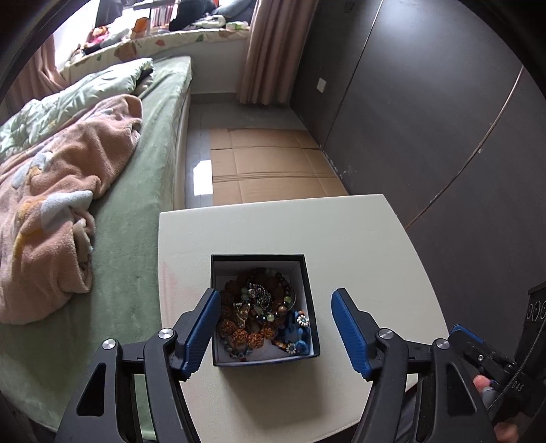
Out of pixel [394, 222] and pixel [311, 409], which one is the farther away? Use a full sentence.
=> Depth comparison of pixel [394, 222] and pixel [311, 409]: the farther is pixel [394, 222].
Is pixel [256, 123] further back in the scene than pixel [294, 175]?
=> Yes.
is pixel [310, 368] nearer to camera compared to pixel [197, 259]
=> Yes.
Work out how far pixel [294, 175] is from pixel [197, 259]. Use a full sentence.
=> The estimated distance from pixel [197, 259] to pixel [294, 175] is 0.889 m.
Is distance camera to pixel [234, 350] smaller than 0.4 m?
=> Yes.
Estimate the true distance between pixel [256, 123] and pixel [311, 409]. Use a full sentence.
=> The distance from pixel [256, 123] to pixel [311, 409] is 1.501 m.
